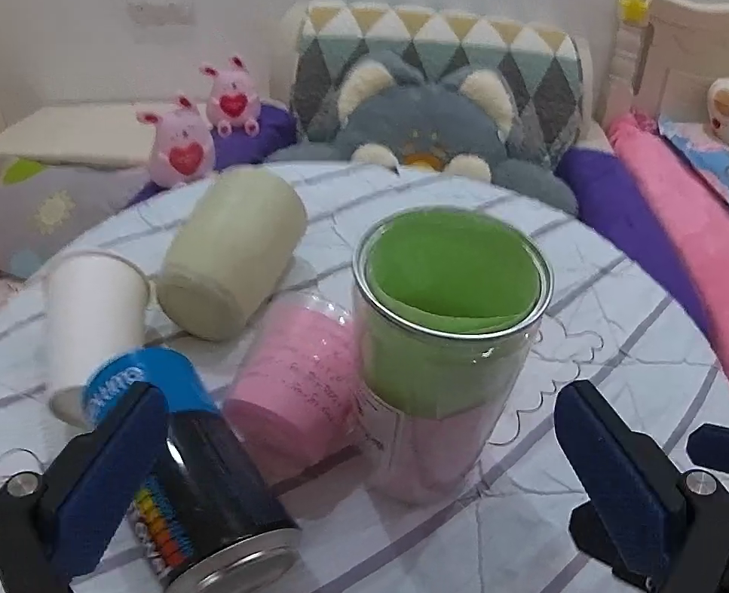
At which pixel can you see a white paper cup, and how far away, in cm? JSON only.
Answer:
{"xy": [95, 328], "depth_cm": 21.4}

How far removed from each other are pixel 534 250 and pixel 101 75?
1620 mm

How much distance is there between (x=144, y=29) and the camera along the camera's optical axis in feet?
3.72

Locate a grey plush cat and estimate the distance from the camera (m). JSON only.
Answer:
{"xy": [430, 123], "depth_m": 0.844}

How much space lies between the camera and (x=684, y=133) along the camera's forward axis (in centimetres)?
90.0

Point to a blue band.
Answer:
[166,376]

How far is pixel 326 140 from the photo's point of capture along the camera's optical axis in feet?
3.11

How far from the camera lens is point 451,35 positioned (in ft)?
2.98

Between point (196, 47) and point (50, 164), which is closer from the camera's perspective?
point (50, 164)

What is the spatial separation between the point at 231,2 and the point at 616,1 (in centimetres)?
102.6

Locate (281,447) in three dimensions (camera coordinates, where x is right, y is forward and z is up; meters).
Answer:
(-0.037, 0.202, -0.069)

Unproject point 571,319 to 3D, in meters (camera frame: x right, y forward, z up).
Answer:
(0.149, 0.311, -0.019)

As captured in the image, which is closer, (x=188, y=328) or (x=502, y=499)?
(x=502, y=499)

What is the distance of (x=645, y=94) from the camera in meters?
0.97

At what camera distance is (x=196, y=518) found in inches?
5.72

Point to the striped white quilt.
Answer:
(596,373)

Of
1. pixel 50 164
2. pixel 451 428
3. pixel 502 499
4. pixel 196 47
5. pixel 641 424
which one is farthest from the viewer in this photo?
pixel 196 47

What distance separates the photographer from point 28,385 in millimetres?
238

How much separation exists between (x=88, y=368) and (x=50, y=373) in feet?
0.09

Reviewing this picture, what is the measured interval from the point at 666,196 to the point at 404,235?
0.86 m

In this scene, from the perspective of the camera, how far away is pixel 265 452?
0.22 m

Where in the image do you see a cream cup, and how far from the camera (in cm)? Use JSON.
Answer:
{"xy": [234, 259], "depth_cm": 26.8}

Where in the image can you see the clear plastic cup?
(449, 328)
